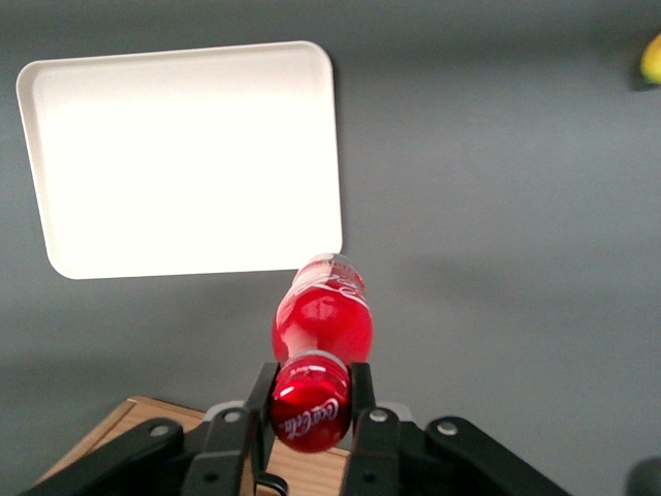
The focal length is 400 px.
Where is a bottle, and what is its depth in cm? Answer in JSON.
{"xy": [322, 320], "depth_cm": 17.9}
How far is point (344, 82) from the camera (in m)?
0.47
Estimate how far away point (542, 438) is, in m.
0.54
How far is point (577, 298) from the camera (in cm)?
50.7
